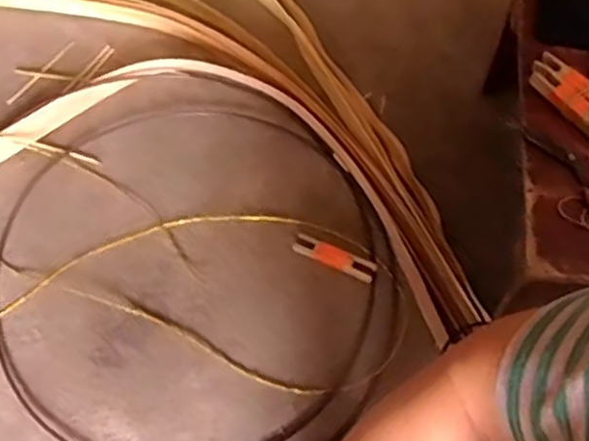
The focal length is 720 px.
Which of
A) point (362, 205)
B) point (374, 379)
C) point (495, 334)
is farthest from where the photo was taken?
point (362, 205)

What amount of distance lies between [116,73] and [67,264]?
1.061 feet

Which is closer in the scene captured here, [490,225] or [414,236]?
[414,236]

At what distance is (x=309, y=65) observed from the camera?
3.824 feet

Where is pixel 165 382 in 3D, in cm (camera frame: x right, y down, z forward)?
(-16.8, 21.4, 97.1)

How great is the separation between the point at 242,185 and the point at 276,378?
0.983 ft

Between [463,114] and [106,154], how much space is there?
0.57 m

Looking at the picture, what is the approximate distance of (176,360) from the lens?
3.216 ft

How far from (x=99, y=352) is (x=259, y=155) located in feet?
1.19

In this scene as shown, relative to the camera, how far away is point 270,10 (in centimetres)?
124.1

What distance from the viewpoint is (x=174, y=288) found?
102.2 centimetres

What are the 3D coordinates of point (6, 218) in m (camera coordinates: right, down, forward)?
(-0.414, -0.004, 1.086)

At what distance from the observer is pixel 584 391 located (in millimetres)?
266

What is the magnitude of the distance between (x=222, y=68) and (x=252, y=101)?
7.7 cm

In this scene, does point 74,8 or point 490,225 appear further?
point 74,8

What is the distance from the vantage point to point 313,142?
1124mm

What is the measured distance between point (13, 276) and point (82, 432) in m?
0.25

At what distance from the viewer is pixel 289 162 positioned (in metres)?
1.10

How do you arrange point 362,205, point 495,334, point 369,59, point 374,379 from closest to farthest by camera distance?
point 495,334, point 374,379, point 362,205, point 369,59

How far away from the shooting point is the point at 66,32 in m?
1.24

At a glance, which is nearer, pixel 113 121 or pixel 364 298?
pixel 364 298

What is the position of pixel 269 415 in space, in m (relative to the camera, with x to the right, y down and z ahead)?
(-0.031, 0.253, 0.943)

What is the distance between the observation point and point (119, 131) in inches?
44.98
